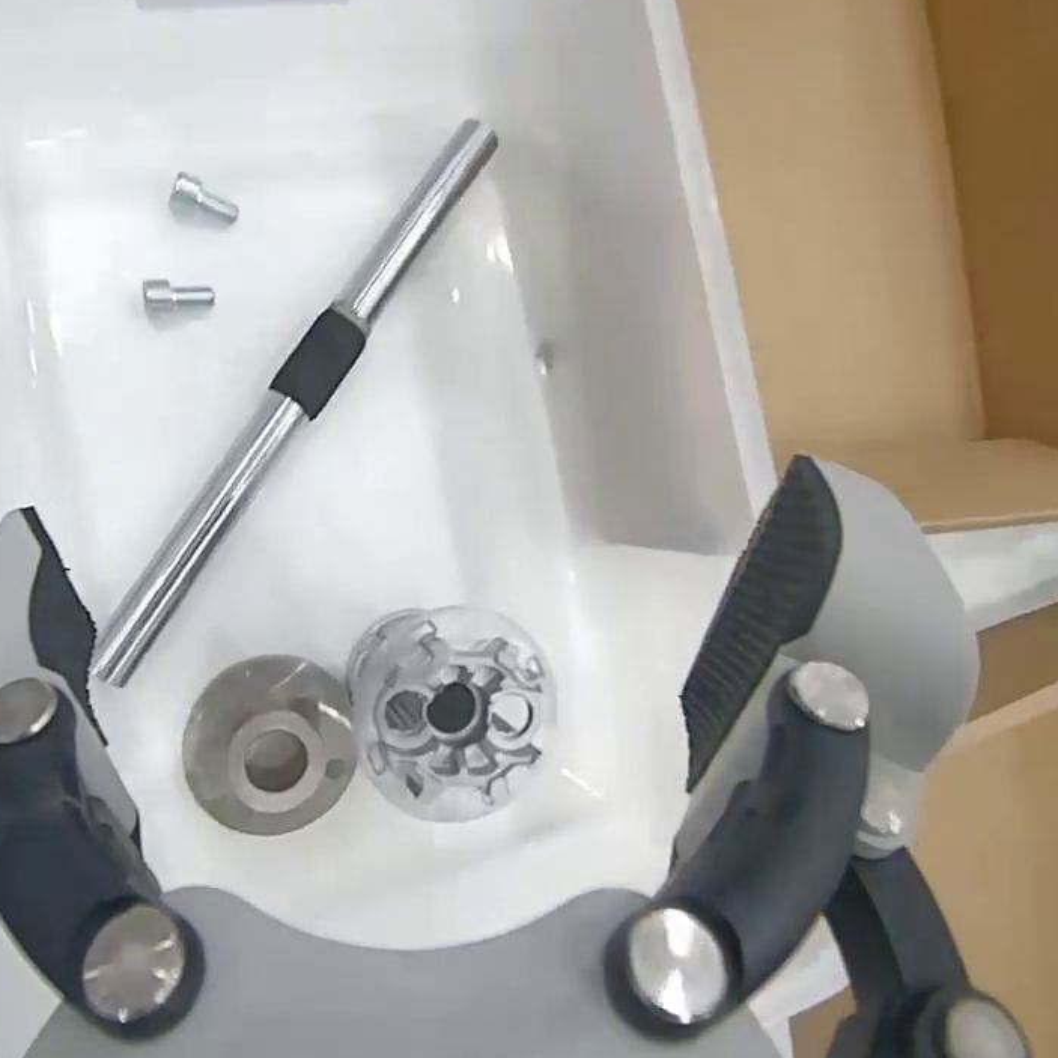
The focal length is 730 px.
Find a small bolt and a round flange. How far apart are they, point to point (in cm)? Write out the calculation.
Small bolt: pixel (188, 196), depth ≈ 24.4 cm
Round flange: pixel (268, 736), depth ≈ 22.9 cm
Gap in the image plane ≈ 17.8 cm
Depth gap = 24.4 - 22.9 = 1.5 cm
Straight-line distance = √(gap in the image plane² + depth gap²) = √(17.8² + 1.5²) = 17.9 cm
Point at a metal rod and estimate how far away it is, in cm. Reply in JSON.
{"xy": [221, 500], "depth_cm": 23.8}
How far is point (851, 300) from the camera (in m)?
0.321
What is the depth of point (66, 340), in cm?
23.3
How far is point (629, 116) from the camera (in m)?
0.203
